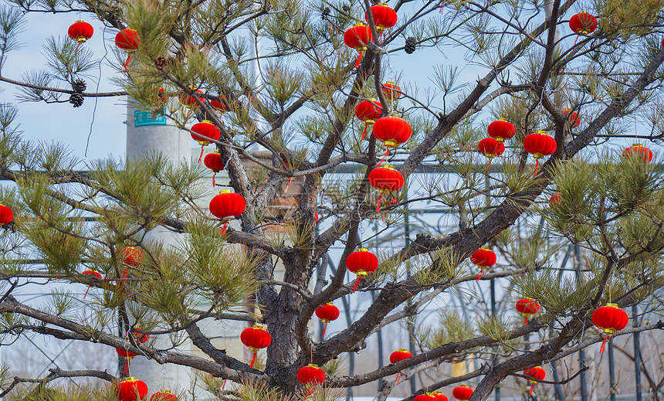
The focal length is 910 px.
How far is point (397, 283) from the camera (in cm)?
366.2
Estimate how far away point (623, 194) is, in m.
2.943
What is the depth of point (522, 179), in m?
3.285
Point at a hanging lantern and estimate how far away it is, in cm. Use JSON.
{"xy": [609, 321], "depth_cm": 323.1}
